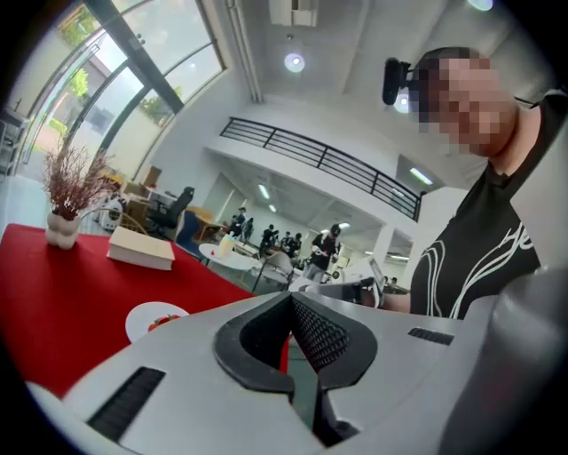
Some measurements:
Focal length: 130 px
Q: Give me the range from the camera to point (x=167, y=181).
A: Looks like 2.64 m.
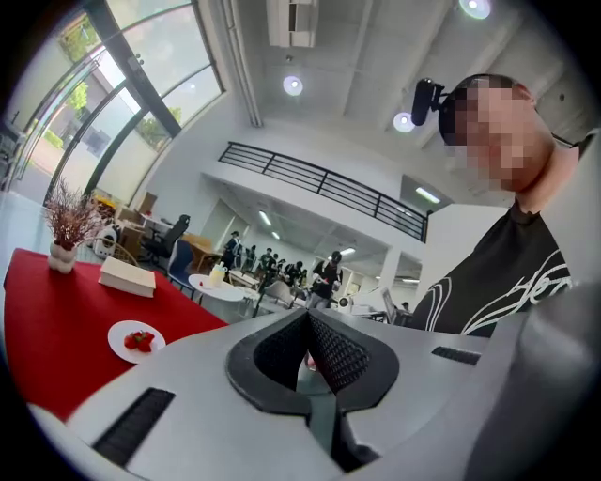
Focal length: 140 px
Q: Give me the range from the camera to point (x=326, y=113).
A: Looks like 3.76 m.
